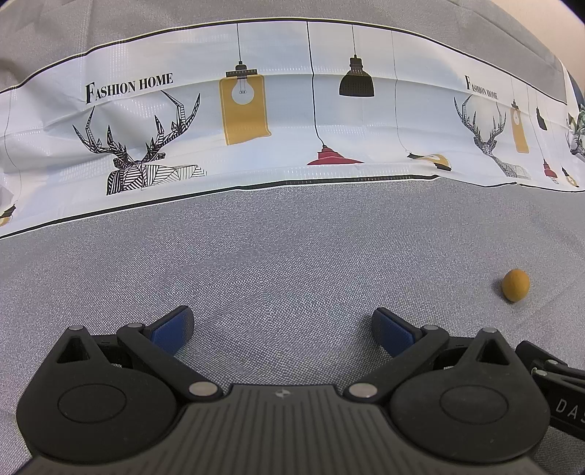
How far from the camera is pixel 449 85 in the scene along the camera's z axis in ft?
1.19

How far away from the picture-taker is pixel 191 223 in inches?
8.67

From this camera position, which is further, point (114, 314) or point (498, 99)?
point (498, 99)

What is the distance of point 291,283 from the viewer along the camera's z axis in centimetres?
17.1

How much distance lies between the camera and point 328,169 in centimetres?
30.6

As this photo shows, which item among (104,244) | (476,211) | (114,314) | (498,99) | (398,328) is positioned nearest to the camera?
(398,328)

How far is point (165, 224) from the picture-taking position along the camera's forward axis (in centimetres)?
21.9

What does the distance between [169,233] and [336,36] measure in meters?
0.36

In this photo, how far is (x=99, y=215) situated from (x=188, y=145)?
157 mm

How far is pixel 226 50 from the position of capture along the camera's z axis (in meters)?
0.29

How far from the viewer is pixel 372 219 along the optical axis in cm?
23.0

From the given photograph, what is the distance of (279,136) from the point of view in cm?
34.9

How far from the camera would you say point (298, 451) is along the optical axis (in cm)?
4.0

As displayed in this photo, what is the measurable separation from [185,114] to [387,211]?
28.2 cm

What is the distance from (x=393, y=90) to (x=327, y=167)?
8.06 inches

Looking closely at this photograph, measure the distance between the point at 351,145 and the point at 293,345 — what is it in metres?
0.31

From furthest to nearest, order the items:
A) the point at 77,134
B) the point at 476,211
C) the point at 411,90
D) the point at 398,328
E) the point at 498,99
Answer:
the point at 498,99
the point at 411,90
the point at 77,134
the point at 476,211
the point at 398,328

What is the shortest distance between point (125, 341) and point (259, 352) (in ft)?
0.24

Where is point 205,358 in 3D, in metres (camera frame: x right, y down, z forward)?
(-0.041, 0.059, 0.127)

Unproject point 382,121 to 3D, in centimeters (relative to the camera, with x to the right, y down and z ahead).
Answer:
(15.4, -19.4, 38.0)

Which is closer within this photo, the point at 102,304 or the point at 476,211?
the point at 102,304

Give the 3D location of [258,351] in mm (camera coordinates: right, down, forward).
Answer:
(-14, 55, 132)

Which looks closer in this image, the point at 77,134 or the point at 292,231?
the point at 292,231
